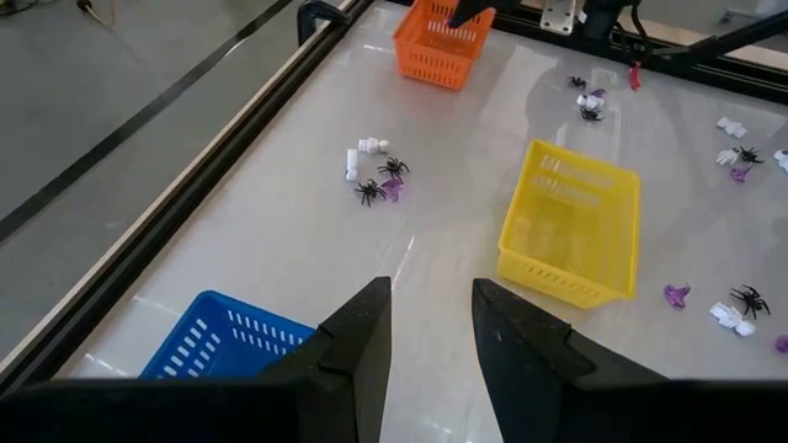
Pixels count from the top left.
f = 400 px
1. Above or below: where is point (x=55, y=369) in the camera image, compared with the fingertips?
In the camera image, point (x=55, y=369) is below the fingertips.
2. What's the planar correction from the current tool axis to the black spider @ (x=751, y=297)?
The in-plane displacement from the gripper axis to the black spider @ (x=751, y=297) amounts to 33.7 centimeters right and 14.3 centimeters down.
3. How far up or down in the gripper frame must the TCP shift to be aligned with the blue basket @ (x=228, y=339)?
The up/down offset of the blue basket @ (x=228, y=339) from the tool axis, in the gripper's frame, is 13.3 centimeters down.
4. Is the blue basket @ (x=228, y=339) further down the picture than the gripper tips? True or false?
True.
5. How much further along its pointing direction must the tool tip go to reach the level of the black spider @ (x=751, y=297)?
Only counting the approach direction, the black spider @ (x=751, y=297) is forward of the fingertip plane by 24.5 centimeters.
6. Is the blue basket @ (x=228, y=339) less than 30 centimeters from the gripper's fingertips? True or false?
True.
